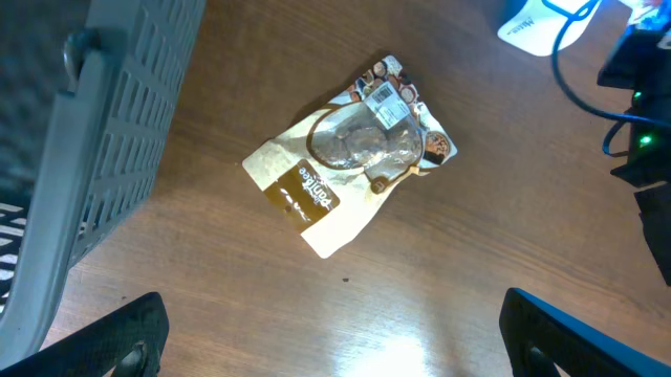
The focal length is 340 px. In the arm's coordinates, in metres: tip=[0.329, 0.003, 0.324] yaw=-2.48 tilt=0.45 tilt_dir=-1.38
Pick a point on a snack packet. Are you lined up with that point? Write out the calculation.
Snack packet: at (327, 171)
Going straight down, the gripper lands at: (279, 200)
Error right in the picture ≈ 0.057 m
Error up in the picture ≈ 0.037 m
Picture right, in the arm's axes = (cos(yaw), sin(yaw)) = (cos(-2.48), sin(-2.48)) = (-0.789, -0.614)
Picture up, in the arm's axes = (-sin(yaw), cos(yaw)) = (0.614, -0.789)
Move = error right * picture right + error up * picture up = 0.057 * (-0.789, -0.614) + 0.037 * (0.614, -0.789) = (-0.022, -0.064) m
Target = tip + move = (0.329, 0.003) + (-0.022, -0.064) = (0.307, -0.061) m
Length of the move = sqrt((-0.022)^2 + (-0.064)^2) = 0.068 m
Lined up (within 0.02 m)? 0.068 >= 0.02, so no
